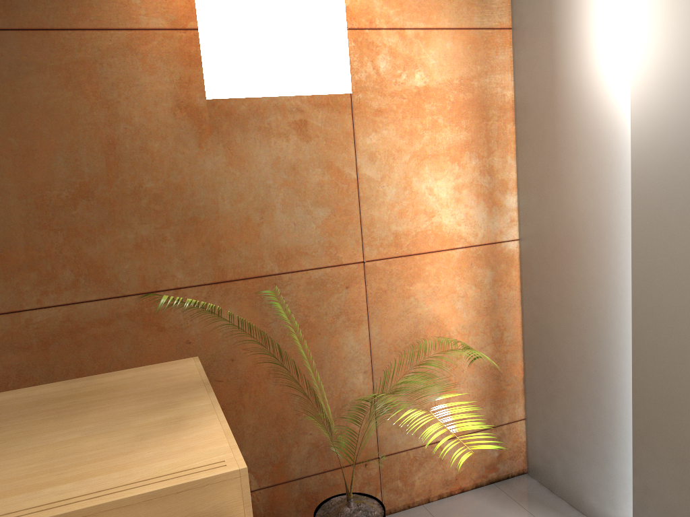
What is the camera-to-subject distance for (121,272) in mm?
2257

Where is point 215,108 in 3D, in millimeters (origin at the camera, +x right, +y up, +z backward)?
(-500, 578, -2304)

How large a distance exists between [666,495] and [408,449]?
3.59 ft

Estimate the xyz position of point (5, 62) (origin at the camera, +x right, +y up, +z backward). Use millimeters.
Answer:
(-1162, 669, -2042)

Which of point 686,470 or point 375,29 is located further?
point 375,29

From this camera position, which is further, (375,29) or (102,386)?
(375,29)

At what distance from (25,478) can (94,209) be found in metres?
1.02

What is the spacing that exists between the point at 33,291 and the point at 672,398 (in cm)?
226

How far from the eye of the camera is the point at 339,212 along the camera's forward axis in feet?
8.32

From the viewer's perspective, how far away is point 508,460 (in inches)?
119

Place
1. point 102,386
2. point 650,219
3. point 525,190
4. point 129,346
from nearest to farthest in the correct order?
1. point 650,219
2. point 102,386
3. point 129,346
4. point 525,190

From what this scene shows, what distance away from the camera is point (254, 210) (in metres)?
2.41

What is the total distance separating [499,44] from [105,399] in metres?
2.20

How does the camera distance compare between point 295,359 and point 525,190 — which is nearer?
point 295,359

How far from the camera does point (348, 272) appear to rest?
2583mm

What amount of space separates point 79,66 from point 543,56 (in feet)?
6.05

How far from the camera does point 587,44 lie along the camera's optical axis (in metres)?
2.30

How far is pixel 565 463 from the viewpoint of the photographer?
276 cm

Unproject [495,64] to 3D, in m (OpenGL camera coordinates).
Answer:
(0.68, 0.88, -2.71)

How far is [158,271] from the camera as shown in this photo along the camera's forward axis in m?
2.30

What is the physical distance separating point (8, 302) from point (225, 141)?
3.21 ft

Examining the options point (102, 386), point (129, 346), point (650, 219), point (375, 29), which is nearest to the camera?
point (650, 219)

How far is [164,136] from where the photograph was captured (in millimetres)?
2250
